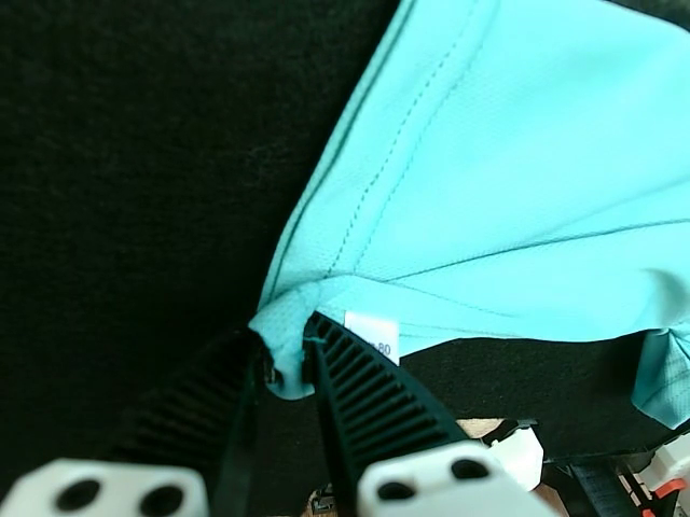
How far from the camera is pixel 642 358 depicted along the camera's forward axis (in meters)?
0.244

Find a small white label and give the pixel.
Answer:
(372, 335)

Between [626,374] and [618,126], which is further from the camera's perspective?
[626,374]

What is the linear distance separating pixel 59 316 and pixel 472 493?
0.132 metres

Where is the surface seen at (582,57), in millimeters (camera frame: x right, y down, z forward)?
(60, -50, 122)

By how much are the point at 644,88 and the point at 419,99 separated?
0.065 m

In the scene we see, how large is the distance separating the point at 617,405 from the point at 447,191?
208mm

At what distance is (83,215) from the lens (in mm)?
129

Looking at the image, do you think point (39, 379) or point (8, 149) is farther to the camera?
point (39, 379)

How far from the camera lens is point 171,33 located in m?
0.106

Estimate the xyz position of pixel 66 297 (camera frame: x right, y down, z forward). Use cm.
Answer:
(-8.3, 1.2, 14.5)

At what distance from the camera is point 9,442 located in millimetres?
184

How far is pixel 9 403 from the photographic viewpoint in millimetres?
170

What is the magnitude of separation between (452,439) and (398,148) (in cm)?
7.1

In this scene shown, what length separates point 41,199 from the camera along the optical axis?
12.5cm

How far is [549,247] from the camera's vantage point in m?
0.165

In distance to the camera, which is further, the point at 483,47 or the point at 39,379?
the point at 39,379

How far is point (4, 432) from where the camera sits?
0.591 feet
